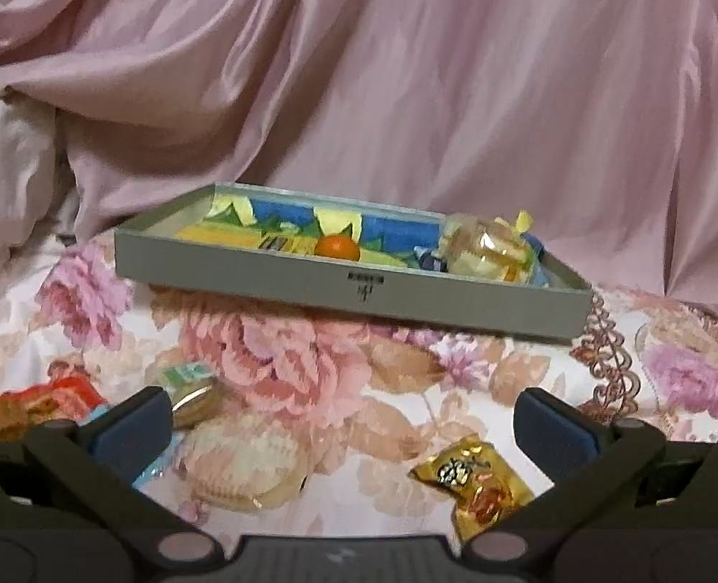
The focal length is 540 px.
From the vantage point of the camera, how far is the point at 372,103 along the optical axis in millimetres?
655

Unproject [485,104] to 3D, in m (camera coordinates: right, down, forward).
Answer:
(0.156, -0.228, 0.612)

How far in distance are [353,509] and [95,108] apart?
424 millimetres

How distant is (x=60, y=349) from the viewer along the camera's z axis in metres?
0.37

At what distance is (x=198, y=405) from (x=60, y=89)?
320 millimetres

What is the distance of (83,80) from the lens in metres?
0.42

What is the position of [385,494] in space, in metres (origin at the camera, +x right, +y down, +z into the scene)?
(0.016, 0.124, 0.309)

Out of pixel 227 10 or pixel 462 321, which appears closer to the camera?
pixel 462 321

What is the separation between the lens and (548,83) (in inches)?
23.23

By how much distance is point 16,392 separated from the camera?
0.32 m

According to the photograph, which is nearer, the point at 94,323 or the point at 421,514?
the point at 421,514

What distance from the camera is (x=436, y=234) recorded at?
23.18 inches

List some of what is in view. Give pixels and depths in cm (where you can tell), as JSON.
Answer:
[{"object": "tray", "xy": [339, 286], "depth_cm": 35.9}, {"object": "clear cake", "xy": [246, 466]}, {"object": "pink satin curtain", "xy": [447, 16], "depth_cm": 61.2}]

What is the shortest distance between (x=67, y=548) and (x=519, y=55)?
0.66 meters

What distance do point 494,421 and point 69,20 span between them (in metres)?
0.65

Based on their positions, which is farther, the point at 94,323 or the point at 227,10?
the point at 227,10

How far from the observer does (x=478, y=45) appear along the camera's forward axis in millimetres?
594

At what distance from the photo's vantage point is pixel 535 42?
0.57m
